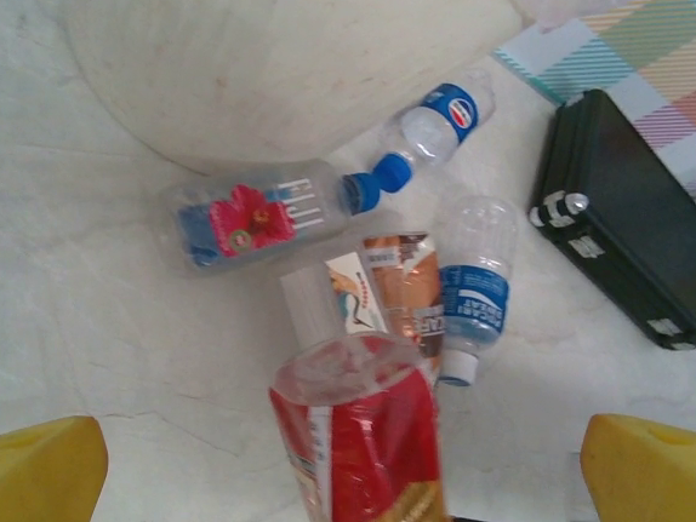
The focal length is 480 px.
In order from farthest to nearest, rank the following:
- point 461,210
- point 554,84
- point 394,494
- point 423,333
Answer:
point 554,84, point 461,210, point 423,333, point 394,494

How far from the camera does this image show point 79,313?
266 millimetres

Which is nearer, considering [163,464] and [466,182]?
[163,464]

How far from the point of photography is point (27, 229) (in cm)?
26.2

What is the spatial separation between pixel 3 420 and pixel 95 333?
60 millimetres

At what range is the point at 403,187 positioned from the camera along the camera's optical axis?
0.440 m

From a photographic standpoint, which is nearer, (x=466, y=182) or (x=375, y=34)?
(x=375, y=34)

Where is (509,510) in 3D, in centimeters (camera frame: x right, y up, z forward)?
(14.2, -21.9, 41.6)

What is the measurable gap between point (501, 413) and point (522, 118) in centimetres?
35.7

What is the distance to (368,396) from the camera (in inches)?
6.56

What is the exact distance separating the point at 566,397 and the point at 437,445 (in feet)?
1.230

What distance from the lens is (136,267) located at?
0.951ft

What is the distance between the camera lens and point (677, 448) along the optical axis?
2.93 inches

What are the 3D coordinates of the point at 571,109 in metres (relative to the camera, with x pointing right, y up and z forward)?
(0.276, 0.187, 0.589)

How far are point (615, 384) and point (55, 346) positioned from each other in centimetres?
57.1

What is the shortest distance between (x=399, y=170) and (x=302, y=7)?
0.741 ft

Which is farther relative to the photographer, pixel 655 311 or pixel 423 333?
pixel 655 311

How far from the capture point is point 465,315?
1.202ft

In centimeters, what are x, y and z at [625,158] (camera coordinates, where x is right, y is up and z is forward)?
(32.9, 12.3, 56.8)

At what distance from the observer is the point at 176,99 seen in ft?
0.842

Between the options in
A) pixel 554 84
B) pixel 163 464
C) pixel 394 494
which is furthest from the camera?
pixel 554 84

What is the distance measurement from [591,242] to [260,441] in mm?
409

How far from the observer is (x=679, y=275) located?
1.888 feet
